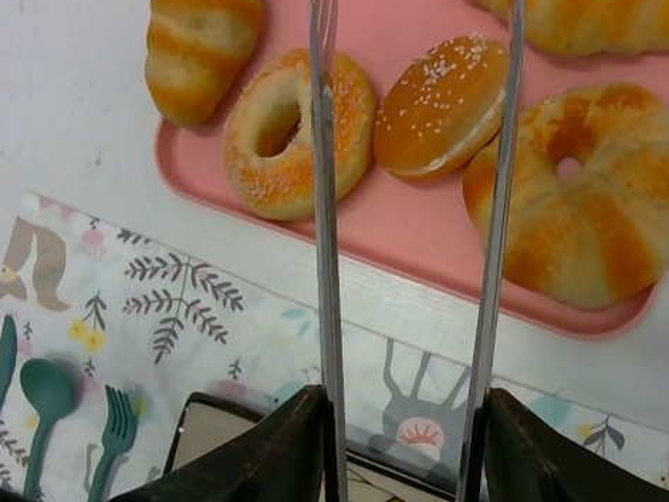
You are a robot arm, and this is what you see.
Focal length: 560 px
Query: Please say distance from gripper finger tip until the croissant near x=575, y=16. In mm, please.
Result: Approximately 213 millimeters.
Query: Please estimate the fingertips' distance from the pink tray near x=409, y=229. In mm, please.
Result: Estimated at 182 millimeters.
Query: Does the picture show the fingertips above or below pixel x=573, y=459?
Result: In the picture, the fingertips are above pixel x=573, y=459.
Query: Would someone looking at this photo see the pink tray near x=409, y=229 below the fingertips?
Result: No.
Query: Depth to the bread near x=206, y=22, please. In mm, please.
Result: 307 millimeters or so.
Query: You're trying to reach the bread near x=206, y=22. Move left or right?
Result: For the bread near x=206, y=22, it's left.
